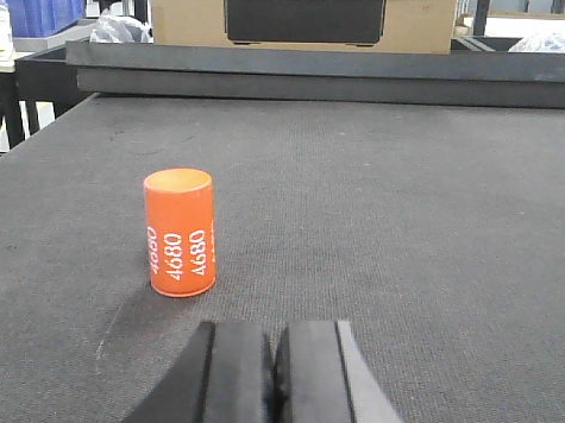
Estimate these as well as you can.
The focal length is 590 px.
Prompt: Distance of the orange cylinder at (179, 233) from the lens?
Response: approximately 0.383 m

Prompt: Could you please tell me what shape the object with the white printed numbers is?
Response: It is shaped like an upright cylinder.

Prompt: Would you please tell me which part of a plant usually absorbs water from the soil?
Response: The roots usually absorb water from the soil.

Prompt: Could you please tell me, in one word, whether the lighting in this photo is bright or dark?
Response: Bright.

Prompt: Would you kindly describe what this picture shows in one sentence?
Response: An orange cylinder printed with white numbers stands on a dark grey surface in front of a gripper, with a cardboard-coloured object and clear plastic in the background.

